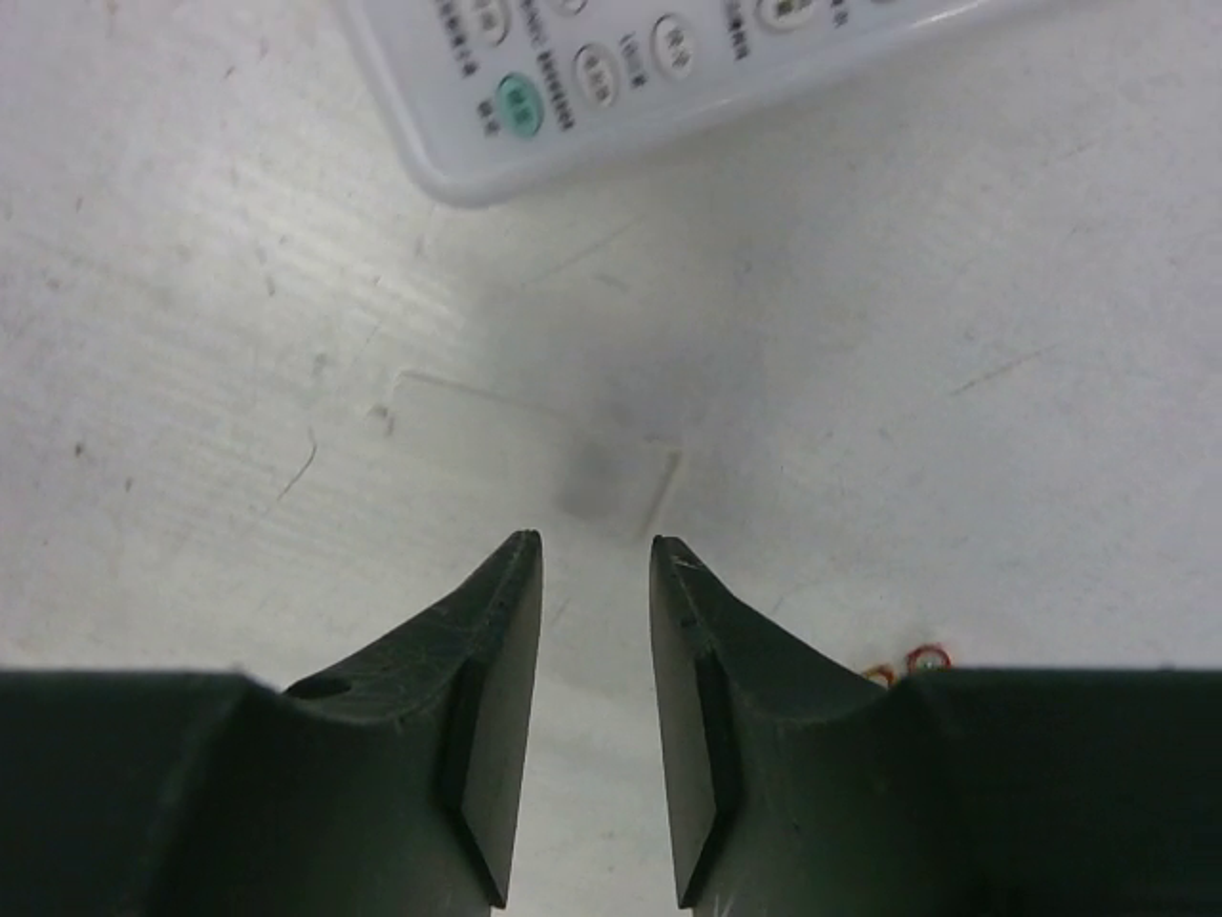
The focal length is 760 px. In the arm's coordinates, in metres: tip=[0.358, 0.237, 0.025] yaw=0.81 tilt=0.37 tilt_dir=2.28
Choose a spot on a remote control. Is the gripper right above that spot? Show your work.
Remote control: at (503, 94)
Going straight down, the gripper lands at: (590, 499)
Offset right in the image: about -0.012 m
Offset up in the image: about 0.082 m
Image right, in the arm's axes = (cos(yaw), sin(yaw)) = (cos(0.81), sin(0.81)) = (0.689, 0.724)
Image up, in the arm's axes = (-sin(yaw), cos(yaw)) = (-0.724, 0.689)
Move = offset right * image right + offset up * image up = -0.012 * (0.689, 0.724) + 0.082 * (-0.724, 0.689) = (-0.068, 0.048) m
New position = tip + move = (0.358, 0.237) + (-0.068, 0.048) = (0.290, 0.285) m
Length of the move = sqrt((-0.068)^2 + 0.048^2) = 0.083 m
Lined up (within 0.02 m)? 0.083 >= 0.02, so no
